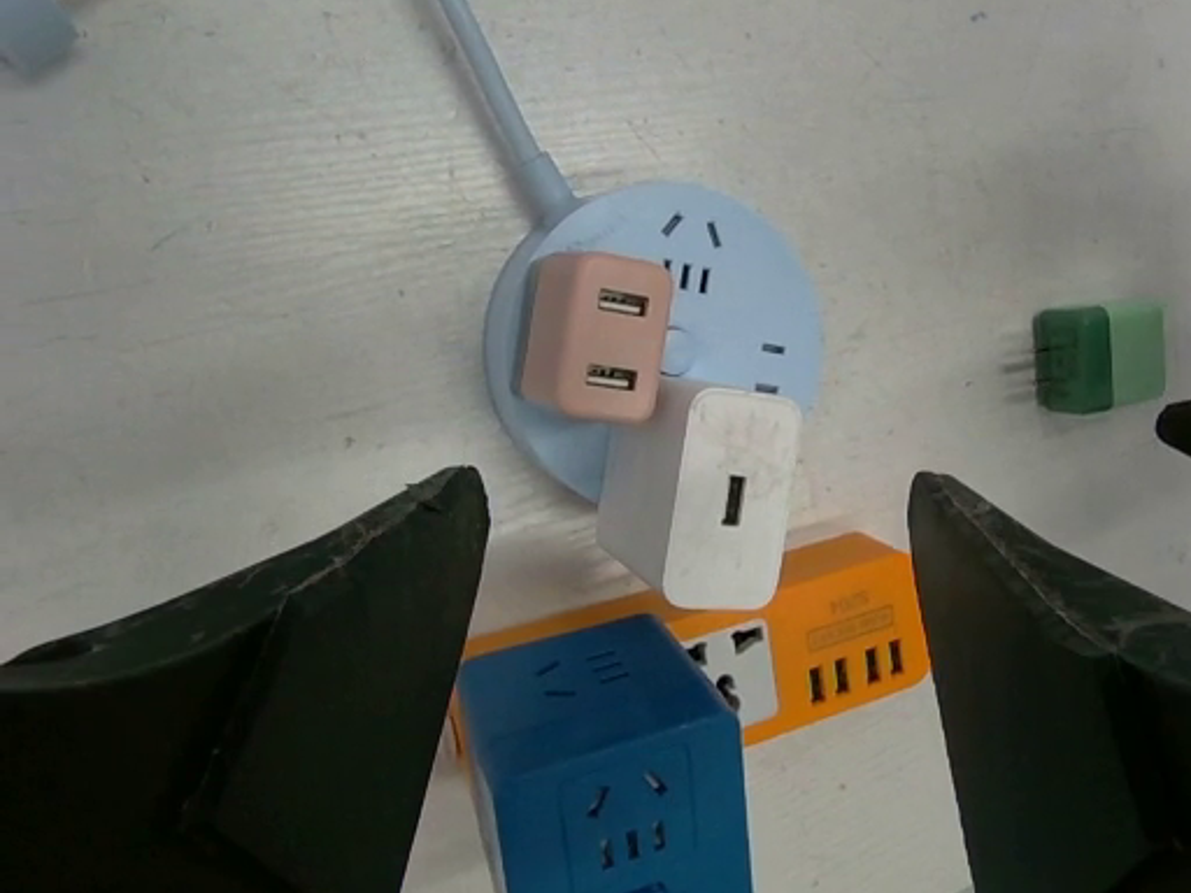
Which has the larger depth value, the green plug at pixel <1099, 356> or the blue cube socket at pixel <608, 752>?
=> the green plug
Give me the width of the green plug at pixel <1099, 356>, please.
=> about 5 centimeters
